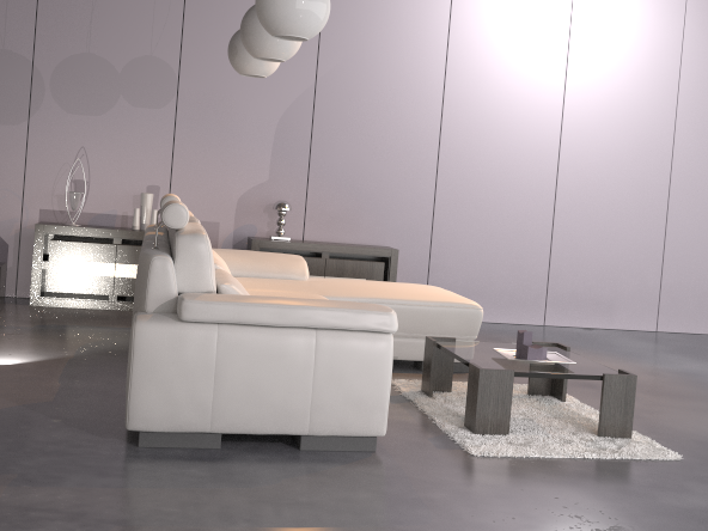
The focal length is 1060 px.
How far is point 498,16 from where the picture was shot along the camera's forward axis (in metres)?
8.20

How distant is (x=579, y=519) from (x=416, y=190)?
202 inches

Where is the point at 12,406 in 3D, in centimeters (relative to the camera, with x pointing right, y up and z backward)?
(-134, -55, -432)

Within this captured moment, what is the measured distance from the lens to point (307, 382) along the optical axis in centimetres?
385

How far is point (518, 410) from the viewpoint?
4.85 m

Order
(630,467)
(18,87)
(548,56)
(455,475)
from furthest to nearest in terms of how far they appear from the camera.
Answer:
(548,56)
(18,87)
(630,467)
(455,475)

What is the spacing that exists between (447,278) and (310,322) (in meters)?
4.56

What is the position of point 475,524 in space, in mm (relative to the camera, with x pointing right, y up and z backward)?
(362, -770, -3158)

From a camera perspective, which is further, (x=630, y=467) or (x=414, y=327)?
(x=414, y=327)

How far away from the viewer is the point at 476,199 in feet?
27.2

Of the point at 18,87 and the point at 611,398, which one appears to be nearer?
the point at 611,398

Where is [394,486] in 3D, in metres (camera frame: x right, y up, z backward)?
(0.13, -0.73, -3.52)

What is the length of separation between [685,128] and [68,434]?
623cm

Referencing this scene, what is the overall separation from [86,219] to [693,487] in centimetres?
524

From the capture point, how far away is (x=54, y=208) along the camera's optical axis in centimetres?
775

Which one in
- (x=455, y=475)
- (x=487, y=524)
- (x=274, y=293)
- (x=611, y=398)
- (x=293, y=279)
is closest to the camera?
(x=487, y=524)

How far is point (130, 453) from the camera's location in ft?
12.2

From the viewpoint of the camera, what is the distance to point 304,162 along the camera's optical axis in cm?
803

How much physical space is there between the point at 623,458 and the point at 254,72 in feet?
10.1

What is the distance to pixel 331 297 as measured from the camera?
570 centimetres

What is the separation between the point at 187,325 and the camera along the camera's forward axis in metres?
3.79

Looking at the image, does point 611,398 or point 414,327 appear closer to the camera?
point 611,398

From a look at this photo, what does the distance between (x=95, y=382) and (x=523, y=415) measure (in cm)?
194
